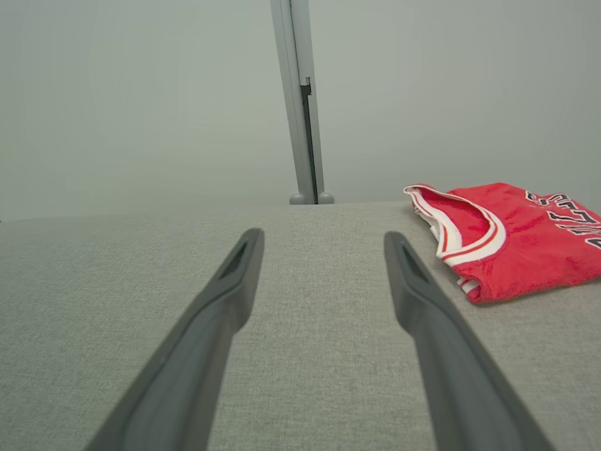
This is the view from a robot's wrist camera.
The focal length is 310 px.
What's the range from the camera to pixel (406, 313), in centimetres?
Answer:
8.1 cm
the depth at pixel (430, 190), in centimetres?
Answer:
37.2 cm
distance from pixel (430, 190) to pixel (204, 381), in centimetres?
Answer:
36.6 cm
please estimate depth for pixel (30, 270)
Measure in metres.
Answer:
0.378 m
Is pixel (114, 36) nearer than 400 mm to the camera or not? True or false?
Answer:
false
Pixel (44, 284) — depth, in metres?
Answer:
0.346 m
